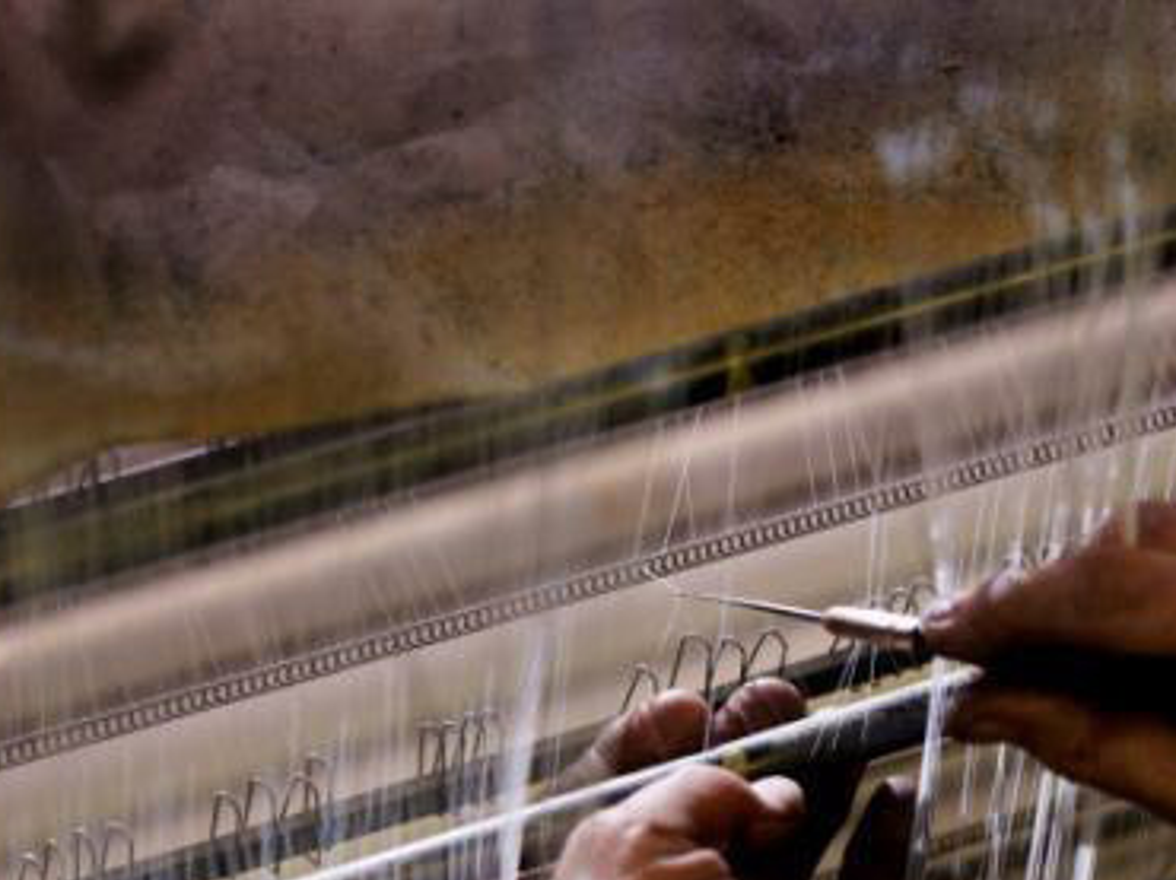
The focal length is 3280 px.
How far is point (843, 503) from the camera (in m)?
0.836
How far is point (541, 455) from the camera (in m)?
0.780
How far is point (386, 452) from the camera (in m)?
0.772
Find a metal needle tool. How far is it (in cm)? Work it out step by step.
Location: (837, 621)
Endpoints: (669, 586), (926, 646)
Apparent size = sqrt((926 - 669)^2 + (646 - 586)^2) = 264 px
Real size ≈ 6.3 cm
Depth = focal length * real size / apparent size = 3280 * 6.3 / 264 = 78.3 cm
